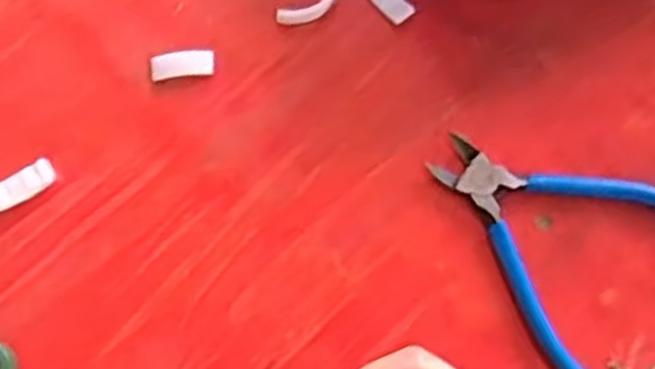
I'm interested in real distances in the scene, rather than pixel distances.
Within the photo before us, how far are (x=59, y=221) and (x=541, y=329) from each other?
26.0cm

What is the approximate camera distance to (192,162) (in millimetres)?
473

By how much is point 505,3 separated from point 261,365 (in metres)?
0.242

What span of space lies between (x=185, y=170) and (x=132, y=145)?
0.106 ft

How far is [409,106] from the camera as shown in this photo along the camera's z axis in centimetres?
47.6

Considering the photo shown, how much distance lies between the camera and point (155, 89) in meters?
0.477

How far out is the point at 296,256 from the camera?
0.467 m

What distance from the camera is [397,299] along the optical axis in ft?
1.517

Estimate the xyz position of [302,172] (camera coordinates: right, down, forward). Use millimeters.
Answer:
(-14, -6, 473)

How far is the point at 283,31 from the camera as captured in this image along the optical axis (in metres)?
0.483

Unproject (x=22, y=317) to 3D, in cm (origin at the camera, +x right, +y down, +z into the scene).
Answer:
(-16.0, 7.0, 45.5)

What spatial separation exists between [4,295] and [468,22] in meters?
0.292

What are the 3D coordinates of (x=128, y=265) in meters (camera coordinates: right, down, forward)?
(-0.106, 0.043, 0.462)

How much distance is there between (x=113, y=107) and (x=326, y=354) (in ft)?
0.576

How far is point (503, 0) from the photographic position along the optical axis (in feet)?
1.631

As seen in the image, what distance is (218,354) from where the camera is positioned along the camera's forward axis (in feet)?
1.496

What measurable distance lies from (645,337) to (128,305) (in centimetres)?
27.1

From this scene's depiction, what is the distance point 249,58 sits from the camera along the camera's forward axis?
480 millimetres
